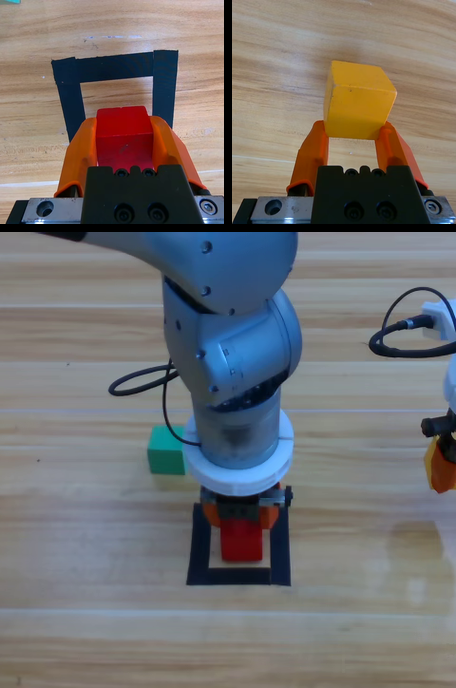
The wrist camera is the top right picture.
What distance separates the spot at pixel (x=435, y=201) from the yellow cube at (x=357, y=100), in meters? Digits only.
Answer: 0.063
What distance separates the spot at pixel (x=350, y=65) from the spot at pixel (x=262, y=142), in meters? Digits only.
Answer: 0.156
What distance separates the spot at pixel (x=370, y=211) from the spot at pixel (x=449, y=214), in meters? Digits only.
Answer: 0.036
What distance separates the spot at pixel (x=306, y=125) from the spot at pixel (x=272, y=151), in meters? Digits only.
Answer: 0.058
